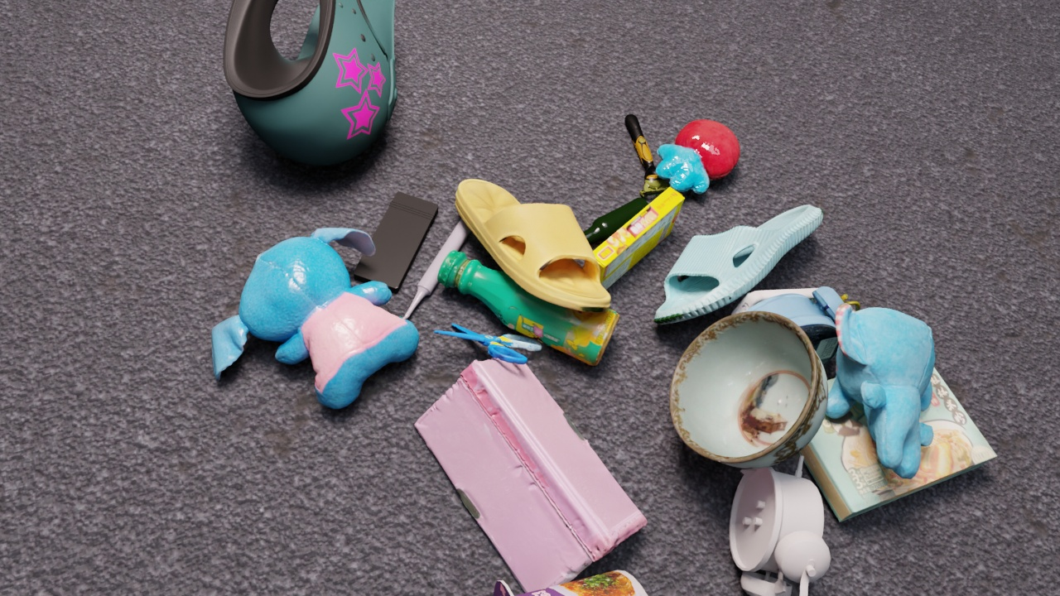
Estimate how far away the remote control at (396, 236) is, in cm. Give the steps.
Edge pixels: (416, 197), (374, 280)
Actual size parallel to the image plane: about 11.4 cm
Size in the image = sqrt((416 - 374)^2 + (280 - 197)^2) = 93 px
Focal length: about 760 px
Depth = focal length * actual size / size in the image = 760 * 11.4 / 93 = 93.2 cm
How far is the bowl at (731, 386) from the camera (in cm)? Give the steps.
Edge pixels: (669, 391), (827, 391)
Actual size parallel to the image plane: about 15.9 cm
Size in the image = 827 - 669 = 158 px
Depth = focal length * actual size / size in the image = 760 * 15.9 / 158 = 76.5 cm
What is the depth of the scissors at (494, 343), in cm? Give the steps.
Edge pixels: (435, 330), (534, 351)
Actual size parallel to the image plane: about 11.4 cm
Size in the image = sqrt((534 - 435)^2 + (351 - 330)^2) = 101 px
Depth = focal length * actual size / size in the image = 760 * 11.4 / 101 = 85.8 cm
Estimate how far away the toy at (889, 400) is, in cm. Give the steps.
Edge pixels: (900, 311), (886, 468)
Actual size parallel to the image plane: about 16.6 cm
Size in the image = sqrt((900 - 886)^2 + (468 - 311)^2) = 158 px
Depth = focal length * actual size / size in the image = 760 * 16.6 / 158 = 79.8 cm
